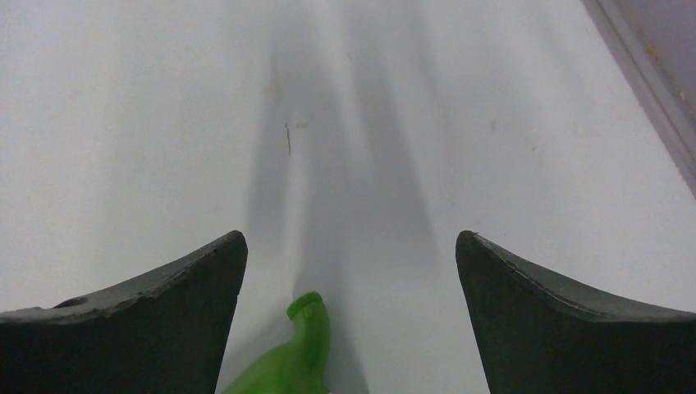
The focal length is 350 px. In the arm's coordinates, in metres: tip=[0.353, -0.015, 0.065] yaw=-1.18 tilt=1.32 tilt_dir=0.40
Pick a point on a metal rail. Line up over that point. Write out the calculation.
Metal rail: at (648, 74)
Going straight down, the gripper lands at: (356, 273)
Error right in the picture ≈ 0.223 m
Error up in the picture ≈ 0.147 m
Picture right, in the arm's axes = (cos(yaw), sin(yaw)) = (cos(-1.18), sin(-1.18)) = (0.381, -0.925)
Picture up, in the arm's axes = (-sin(yaw), cos(yaw)) = (0.925, 0.381)
Move = error right * picture right + error up * picture up = 0.223 * (0.381, -0.925) + 0.147 * (0.925, 0.381) = (0.221, -0.150) m
Target = tip + move = (0.353, -0.015) + (0.221, -0.150) = (0.574, -0.165) m
Distance to move = sqrt(0.221^2 + (-0.150)^2) = 0.267 m
Lined up already (within 0.02 m)? 0.267 >= 0.02, so no
